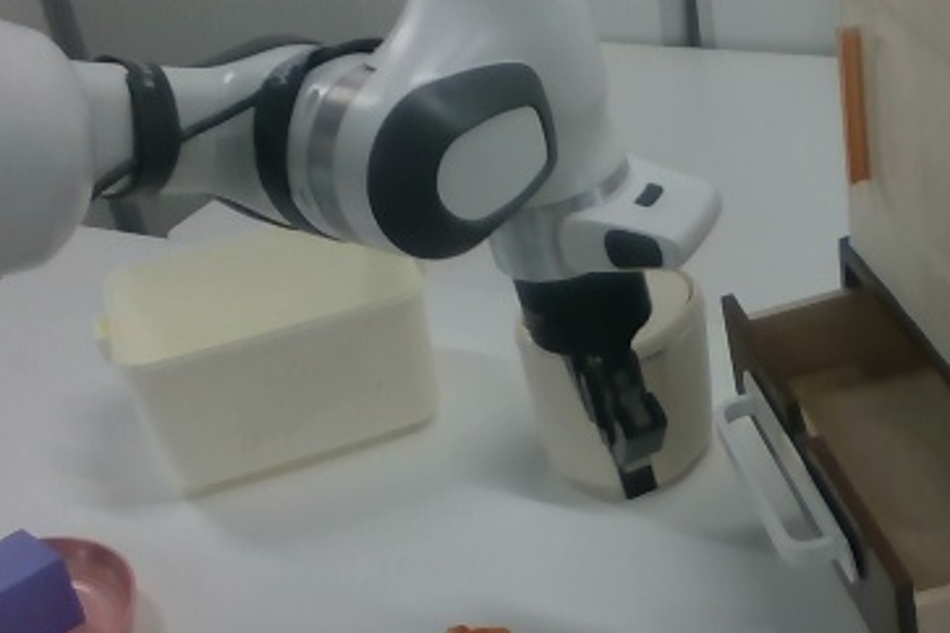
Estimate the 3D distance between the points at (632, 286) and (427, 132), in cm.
18.7
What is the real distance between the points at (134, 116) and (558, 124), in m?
0.206
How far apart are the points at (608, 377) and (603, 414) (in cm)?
4.3
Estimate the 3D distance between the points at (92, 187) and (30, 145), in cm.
4.5
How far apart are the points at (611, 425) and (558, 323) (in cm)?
8.8
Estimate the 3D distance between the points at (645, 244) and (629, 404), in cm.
11.0
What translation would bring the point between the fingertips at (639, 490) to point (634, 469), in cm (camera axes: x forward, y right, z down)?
-2.6, -0.3, -1.4
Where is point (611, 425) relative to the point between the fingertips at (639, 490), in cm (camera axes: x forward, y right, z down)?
-5.1, -1.7, -4.2
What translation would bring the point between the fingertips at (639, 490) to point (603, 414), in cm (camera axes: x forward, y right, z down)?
-5.8, -2.2, -4.8
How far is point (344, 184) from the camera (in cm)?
75.4
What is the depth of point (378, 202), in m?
0.747
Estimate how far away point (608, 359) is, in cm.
89.9
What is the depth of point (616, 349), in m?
0.897
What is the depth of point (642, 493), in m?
0.986
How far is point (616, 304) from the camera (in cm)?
88.6
